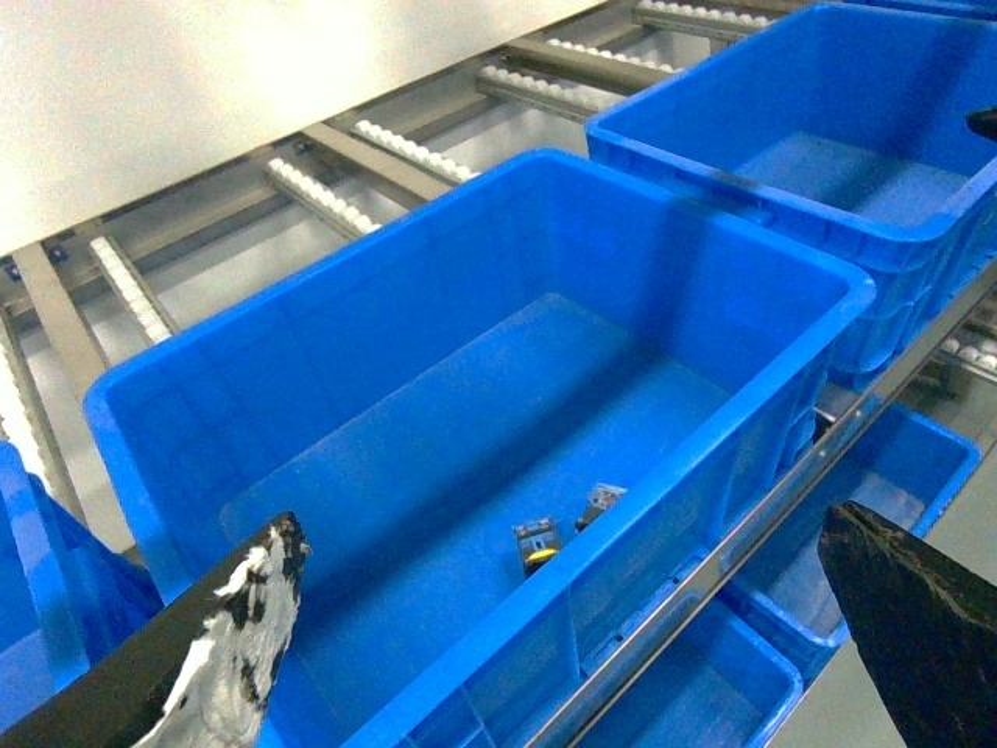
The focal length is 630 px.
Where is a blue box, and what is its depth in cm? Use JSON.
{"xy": [466, 234], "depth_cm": 55.4}
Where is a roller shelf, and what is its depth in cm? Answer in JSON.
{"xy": [313, 186], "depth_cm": 94.9}
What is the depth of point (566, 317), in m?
0.645
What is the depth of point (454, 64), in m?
1.180
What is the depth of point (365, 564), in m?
0.481
